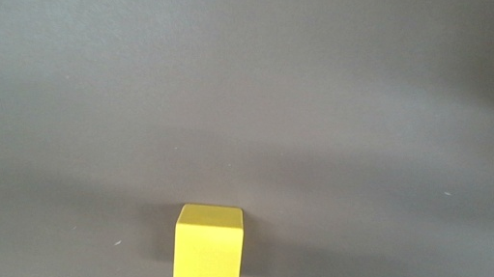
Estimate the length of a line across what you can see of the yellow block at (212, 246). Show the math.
True span ~ 4.8 cm
Opposite edges: (175, 244), (240, 249)
Apparent span = sqrt((240 - 175)**2 + (249 - 244)**2) = 65 px
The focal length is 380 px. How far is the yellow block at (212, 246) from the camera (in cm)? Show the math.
Depth = focal length * true span / apparent span = 380 * 4.8 / 65 = 28.1 cm
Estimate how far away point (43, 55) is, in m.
0.292
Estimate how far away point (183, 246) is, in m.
0.276
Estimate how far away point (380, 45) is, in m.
0.287
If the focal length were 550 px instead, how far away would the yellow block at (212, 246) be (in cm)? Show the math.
Depth = focal length * true span / apparent span = 550 * 4.8 / 65 = 40.6 cm
